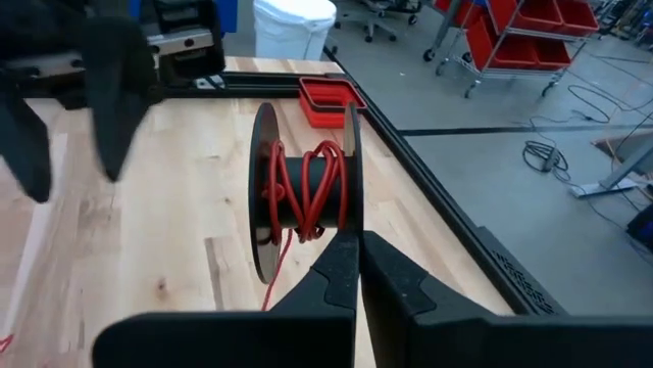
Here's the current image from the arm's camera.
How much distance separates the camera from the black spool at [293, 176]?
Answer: The black spool at [293, 176] sits about 12.5cm away.
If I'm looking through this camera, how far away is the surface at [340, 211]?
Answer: 11.9cm.
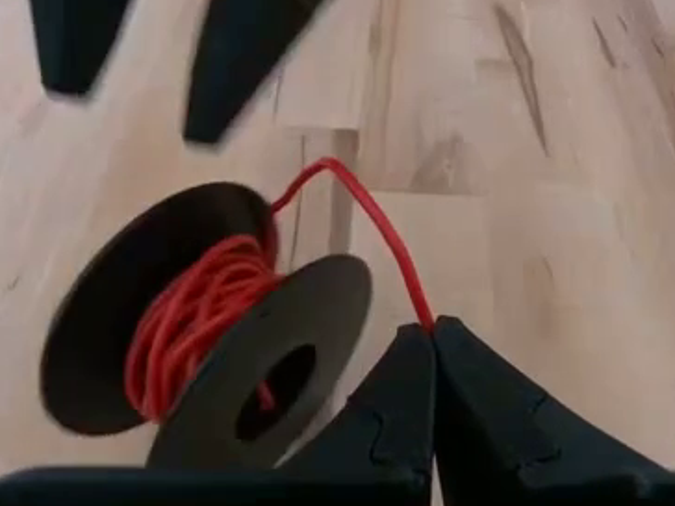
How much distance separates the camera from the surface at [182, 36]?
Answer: The surface at [182, 36] sits about 27.1cm away.
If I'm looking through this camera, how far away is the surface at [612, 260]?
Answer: 19.1cm.
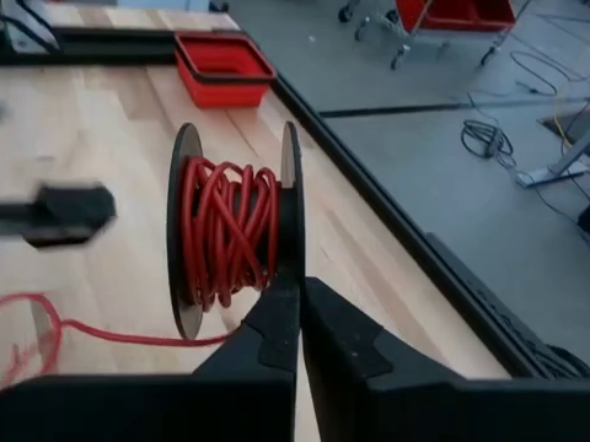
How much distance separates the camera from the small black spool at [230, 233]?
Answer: The small black spool at [230, 233] sits about 11.2cm away.
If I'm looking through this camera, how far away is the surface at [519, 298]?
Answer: 167.0cm.
